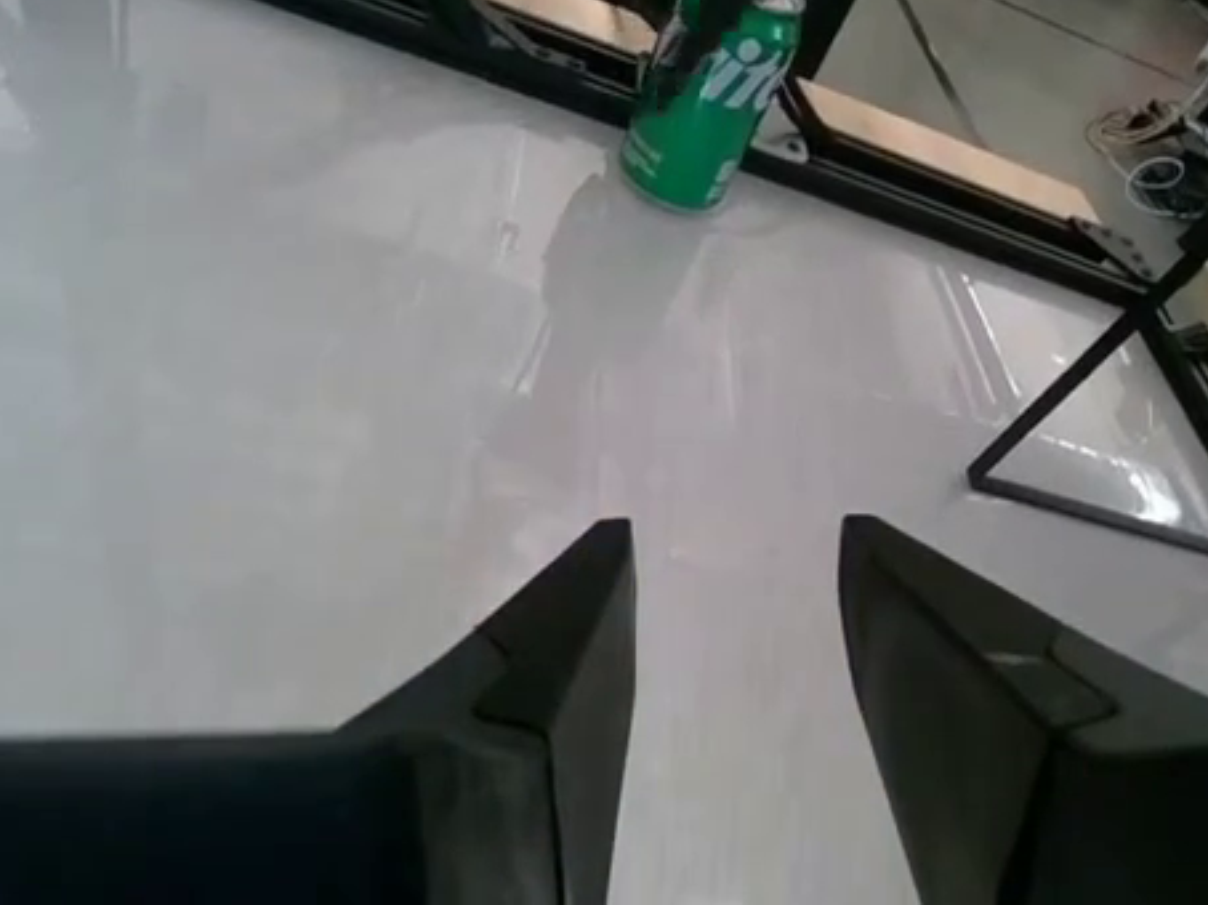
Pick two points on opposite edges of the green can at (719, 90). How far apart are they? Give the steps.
Physical size ≈ 6.5 cm
Opposite edges: (652, 57), (761, 112)
Size in pixels = √((761 − 652)² + (112 − 57)²) = 122 px
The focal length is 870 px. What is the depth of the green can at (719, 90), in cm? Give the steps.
Distance = focal length × physical size ÷ size in pixels = 870 × 6.5 ÷ 122 = 46.4 cm
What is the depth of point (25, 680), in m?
0.225
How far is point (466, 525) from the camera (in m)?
0.308
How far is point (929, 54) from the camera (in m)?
3.674
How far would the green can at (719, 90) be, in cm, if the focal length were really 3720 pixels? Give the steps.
Distance = focal length × physical size ÷ size in pixels = 3720 × 6.5 ÷ 122 = 198.2 cm
